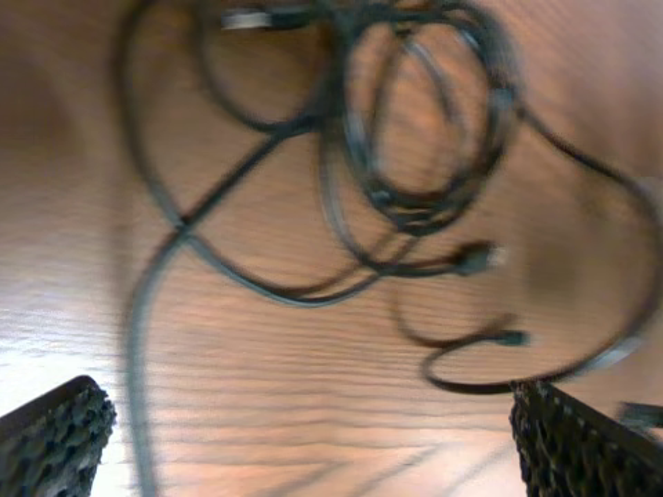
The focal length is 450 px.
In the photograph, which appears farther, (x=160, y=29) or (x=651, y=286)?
(x=651, y=286)

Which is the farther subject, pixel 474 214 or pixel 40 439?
pixel 474 214

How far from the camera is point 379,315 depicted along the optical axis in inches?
9.52

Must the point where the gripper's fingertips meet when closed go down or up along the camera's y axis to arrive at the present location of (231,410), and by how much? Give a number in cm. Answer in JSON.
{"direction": "down", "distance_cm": 3.9}

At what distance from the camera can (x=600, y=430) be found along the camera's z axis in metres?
0.076

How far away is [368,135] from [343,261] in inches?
2.43

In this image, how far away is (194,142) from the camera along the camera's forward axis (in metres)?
0.169

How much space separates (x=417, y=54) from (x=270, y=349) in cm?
16.2

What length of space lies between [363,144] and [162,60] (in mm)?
98

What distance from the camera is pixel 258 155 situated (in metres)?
0.186

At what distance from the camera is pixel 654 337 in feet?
1.549

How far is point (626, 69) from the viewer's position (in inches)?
13.67

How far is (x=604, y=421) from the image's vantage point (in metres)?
0.080

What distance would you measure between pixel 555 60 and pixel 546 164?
0.220 ft

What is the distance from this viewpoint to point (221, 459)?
0.658 feet

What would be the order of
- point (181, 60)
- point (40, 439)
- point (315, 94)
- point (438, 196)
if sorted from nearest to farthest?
point (40, 439)
point (181, 60)
point (315, 94)
point (438, 196)

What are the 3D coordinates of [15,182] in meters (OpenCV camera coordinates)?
(-0.101, -0.021, 0.138)

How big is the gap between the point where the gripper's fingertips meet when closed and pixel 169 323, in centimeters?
10.0

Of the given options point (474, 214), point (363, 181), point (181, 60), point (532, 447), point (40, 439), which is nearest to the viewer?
point (40, 439)

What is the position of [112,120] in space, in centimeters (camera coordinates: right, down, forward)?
(-7.6, -4.4, 15.1)

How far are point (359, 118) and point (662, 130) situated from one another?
336mm

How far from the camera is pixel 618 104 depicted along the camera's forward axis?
349mm

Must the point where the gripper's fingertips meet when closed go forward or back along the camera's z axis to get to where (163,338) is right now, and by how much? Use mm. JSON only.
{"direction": "forward", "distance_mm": 80}

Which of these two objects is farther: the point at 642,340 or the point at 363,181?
the point at 642,340

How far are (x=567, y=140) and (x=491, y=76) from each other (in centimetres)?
9.4

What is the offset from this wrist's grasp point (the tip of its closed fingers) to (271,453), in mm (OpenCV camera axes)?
(-24, 66, 121)

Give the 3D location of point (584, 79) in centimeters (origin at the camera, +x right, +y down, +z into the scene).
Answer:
(17.6, -11.8, 31.7)
